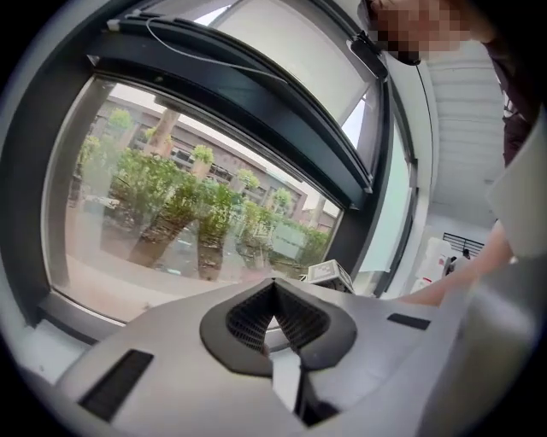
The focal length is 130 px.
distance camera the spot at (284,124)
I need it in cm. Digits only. 19.1
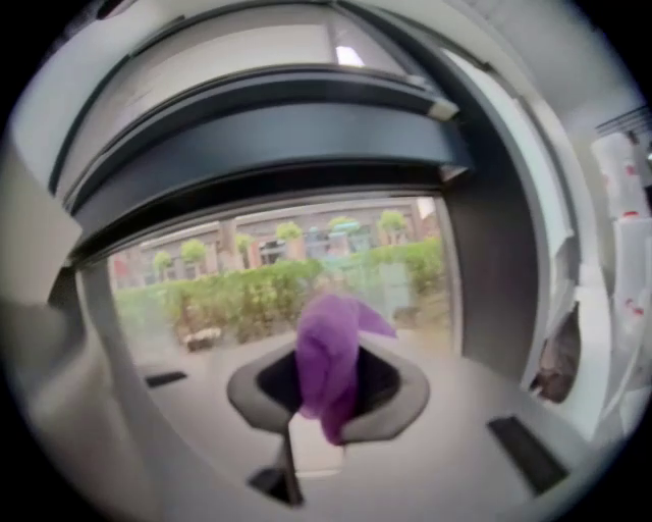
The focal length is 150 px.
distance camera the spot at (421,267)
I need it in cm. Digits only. 18.3
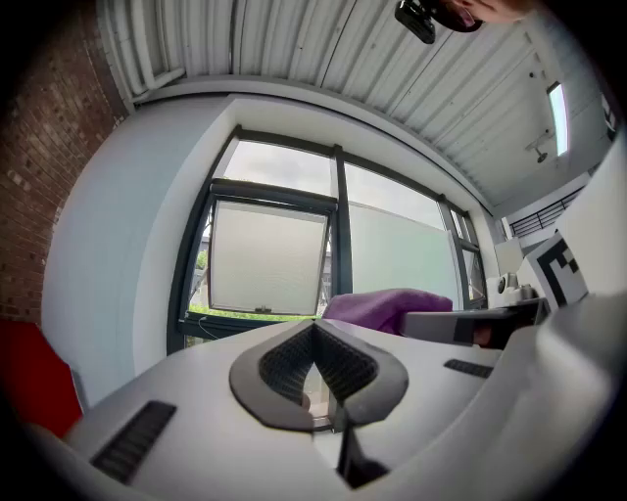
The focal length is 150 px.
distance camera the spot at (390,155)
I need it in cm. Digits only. 122.5
